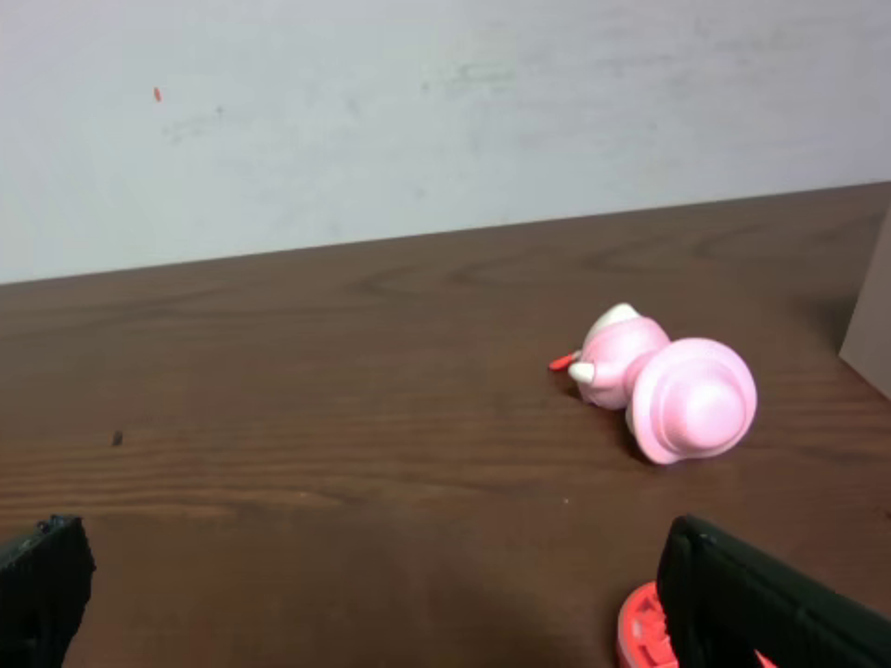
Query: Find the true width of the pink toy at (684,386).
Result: 54 mm, roughly.
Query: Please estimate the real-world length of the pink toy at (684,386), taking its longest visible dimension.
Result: I'd guess 96 mm.
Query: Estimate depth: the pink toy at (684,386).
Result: 293 mm from the camera.
